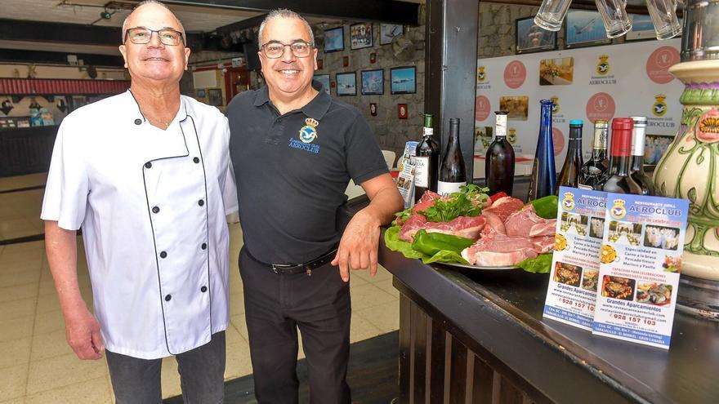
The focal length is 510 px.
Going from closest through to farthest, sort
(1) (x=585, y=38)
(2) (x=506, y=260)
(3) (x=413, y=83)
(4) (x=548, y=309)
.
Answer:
(4) (x=548, y=309), (2) (x=506, y=260), (1) (x=585, y=38), (3) (x=413, y=83)

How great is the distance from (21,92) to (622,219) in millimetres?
15408

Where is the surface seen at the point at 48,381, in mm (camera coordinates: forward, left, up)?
(2891, 1773, -1025)

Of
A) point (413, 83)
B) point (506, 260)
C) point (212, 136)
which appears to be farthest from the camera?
point (413, 83)

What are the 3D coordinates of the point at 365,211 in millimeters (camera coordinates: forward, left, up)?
(1548, -19, -30)

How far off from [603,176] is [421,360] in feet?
2.69

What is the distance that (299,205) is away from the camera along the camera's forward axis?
1931mm

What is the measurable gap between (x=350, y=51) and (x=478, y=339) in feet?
27.2

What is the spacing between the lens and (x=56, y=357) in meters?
3.17

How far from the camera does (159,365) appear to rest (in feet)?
6.12

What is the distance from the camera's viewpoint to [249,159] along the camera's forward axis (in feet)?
6.35

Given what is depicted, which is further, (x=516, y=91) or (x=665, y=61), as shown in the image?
(x=516, y=91)

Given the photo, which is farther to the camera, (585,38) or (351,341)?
(585,38)

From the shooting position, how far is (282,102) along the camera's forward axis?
78.2 inches

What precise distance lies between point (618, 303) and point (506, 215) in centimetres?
58

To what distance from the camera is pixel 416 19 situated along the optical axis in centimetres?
746

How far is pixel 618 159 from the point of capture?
3.44ft

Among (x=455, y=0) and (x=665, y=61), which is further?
(x=665, y=61)

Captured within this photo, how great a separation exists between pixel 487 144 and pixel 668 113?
2.17 meters

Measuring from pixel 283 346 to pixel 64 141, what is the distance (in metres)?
1.14

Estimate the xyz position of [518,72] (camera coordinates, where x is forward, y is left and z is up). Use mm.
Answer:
(5762, -1807, 1477)

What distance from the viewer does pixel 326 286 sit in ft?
6.69

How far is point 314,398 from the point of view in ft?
7.15
